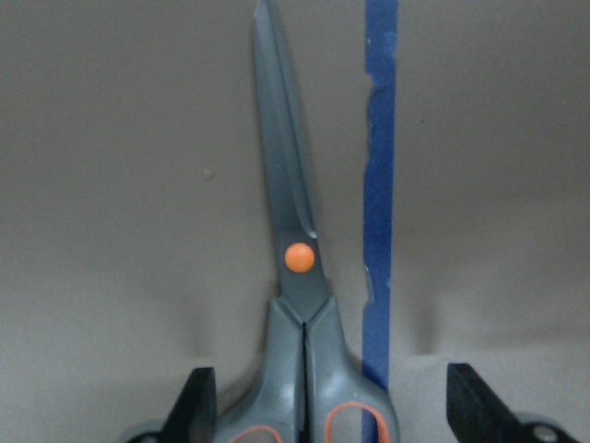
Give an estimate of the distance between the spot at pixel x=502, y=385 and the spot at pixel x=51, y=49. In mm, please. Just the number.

198

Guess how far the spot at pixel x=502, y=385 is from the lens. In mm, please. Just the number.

163

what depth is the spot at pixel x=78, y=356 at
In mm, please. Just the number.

161

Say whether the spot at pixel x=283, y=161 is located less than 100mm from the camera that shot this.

no

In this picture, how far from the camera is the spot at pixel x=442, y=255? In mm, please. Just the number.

151

